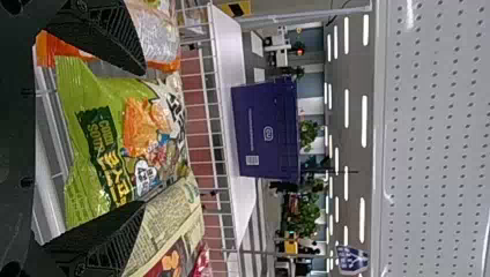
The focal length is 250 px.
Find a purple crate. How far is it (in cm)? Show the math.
Pixel: (264, 100)
Edge pixels: (263, 83), (268, 177)
Apparent span = sqrt((268 - 263)^2 + (177 - 83)^2) = 94 px
Actual span: about 50.2 cm
Distance from the camera = focal length * actual span / apparent span = 250 * 50.2 / 94 = 133.5 cm
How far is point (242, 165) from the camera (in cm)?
139.4
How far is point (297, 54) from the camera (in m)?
10.053
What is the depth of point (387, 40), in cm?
36.1
